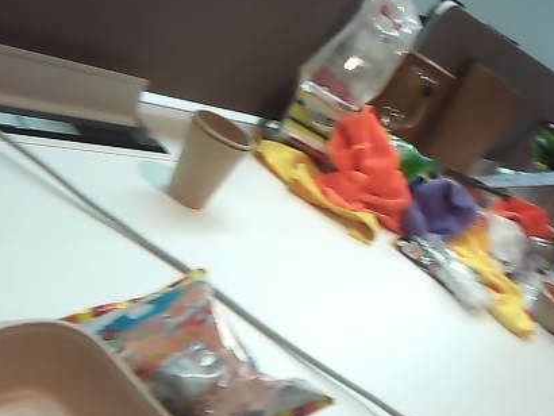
Relative to the camera, the spot at pixel (227, 99) sits at a depth of 100.8 centimeters.
Relative to the camera, the spot at pixel (123, 174) sits at a depth of 71.0 centimeters.
Relative to the camera, the spot at pixel (412, 172) sits at a depth of 106.1 centimeters.
Relative to the camera, the spot at pixel (270, 18) sits at a depth of 93.4 centimeters.
